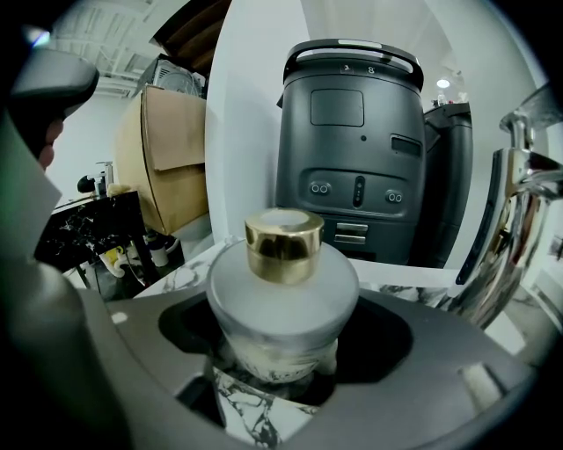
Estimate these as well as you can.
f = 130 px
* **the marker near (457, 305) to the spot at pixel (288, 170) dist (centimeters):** no marker in this image
